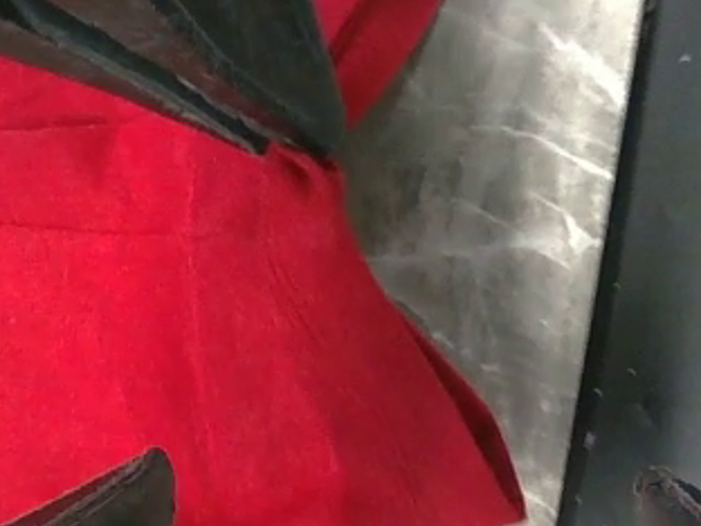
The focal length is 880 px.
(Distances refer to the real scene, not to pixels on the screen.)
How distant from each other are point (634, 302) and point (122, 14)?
15.2 centimetres

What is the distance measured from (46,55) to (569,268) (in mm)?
145

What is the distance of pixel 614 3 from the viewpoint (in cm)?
24.3

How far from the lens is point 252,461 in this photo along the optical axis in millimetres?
239

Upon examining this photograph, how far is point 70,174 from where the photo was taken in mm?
265

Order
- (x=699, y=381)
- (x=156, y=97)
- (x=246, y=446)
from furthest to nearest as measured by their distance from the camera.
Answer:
1. (x=246, y=446)
2. (x=699, y=381)
3. (x=156, y=97)

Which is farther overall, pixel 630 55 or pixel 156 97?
pixel 630 55

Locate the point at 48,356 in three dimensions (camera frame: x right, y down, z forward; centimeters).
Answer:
(-8.7, 2.7, 26.0)

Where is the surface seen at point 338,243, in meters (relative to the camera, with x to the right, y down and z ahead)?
(-0.002, -0.003, 0.171)

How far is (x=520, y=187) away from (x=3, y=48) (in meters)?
0.142

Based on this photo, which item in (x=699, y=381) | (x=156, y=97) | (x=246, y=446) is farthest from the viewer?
(x=246, y=446)

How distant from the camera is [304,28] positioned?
6.61 inches

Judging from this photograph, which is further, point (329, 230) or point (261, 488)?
point (261, 488)

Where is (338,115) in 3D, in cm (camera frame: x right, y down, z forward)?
(-0.2, -2.8, 17.5)

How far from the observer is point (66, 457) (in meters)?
0.255

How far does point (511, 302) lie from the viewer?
236mm

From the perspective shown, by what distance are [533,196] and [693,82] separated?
5.2 cm

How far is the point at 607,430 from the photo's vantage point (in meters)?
0.224

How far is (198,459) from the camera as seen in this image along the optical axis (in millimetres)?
244

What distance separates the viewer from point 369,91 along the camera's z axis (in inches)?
9.16

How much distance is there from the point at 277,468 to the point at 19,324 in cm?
8.9

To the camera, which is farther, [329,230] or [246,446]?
[246,446]
